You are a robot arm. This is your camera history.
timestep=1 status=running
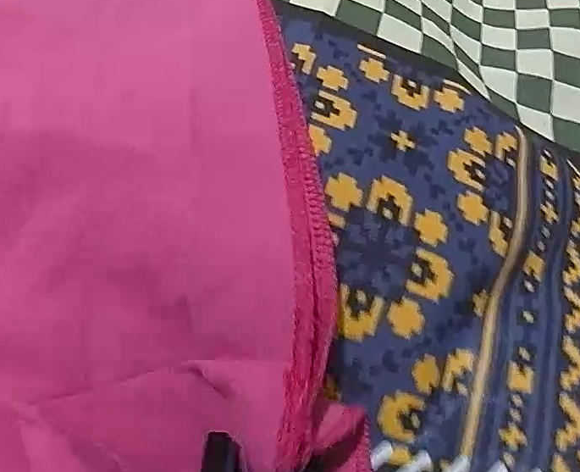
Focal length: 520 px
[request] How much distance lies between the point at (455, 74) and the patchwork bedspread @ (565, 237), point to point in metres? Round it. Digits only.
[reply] 0.06
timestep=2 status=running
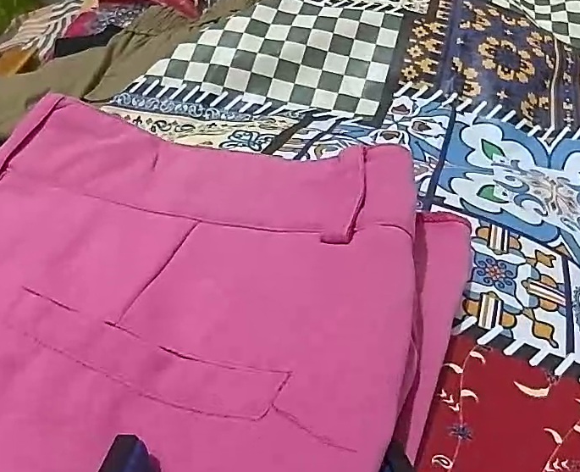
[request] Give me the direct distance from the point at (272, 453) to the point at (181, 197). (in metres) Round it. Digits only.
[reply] 0.11
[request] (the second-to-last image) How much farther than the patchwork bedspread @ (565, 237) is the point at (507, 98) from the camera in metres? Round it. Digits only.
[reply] 0.03
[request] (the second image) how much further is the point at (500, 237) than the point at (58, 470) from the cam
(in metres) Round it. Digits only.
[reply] 0.10
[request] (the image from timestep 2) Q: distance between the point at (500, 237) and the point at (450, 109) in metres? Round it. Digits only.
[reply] 0.13
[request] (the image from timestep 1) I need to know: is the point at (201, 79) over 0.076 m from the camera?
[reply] yes
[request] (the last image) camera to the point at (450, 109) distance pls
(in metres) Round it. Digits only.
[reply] 0.32
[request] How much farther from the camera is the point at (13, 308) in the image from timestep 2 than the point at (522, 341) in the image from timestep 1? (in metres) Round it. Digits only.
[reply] 0.02
